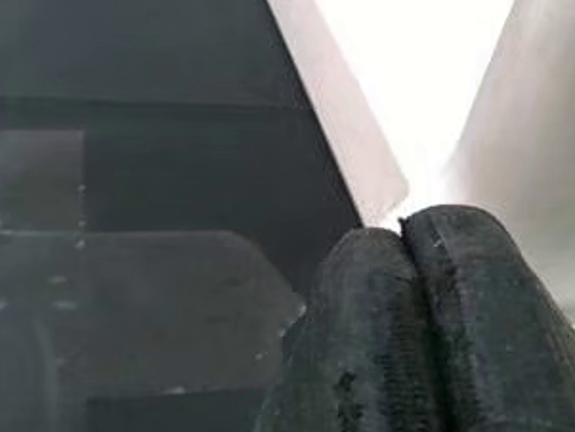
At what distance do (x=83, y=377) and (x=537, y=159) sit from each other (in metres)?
0.109

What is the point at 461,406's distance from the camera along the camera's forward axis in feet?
0.203

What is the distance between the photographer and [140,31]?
0.303m

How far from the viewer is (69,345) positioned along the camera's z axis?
0.607 feet

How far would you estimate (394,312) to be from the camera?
0.070 meters

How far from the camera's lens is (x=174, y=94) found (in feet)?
0.897

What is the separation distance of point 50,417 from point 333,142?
0.411 feet

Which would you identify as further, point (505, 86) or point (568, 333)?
point (505, 86)

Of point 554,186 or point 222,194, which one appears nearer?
point 554,186

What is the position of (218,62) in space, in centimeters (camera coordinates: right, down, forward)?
(-2.5, -5.8, 29.5)

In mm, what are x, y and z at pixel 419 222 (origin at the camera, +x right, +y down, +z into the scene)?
(15, 1, 87)

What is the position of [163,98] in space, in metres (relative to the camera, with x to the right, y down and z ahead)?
(-0.042, -0.040, 0.271)

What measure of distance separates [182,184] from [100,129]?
36 mm

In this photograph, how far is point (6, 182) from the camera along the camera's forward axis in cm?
22.6

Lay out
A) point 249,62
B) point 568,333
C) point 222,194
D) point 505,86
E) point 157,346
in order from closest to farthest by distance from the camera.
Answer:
point 568,333 → point 505,86 → point 157,346 → point 222,194 → point 249,62

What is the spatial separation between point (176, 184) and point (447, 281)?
0.172 m

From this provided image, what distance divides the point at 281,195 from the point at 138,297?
6.1 centimetres

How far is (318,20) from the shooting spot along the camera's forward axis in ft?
0.857

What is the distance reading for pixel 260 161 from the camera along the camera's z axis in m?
0.253

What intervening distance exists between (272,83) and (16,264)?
0.406 feet

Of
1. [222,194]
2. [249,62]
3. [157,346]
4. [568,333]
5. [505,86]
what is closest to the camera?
[568,333]

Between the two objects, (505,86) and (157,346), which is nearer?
(505,86)

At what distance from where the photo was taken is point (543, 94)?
125 mm
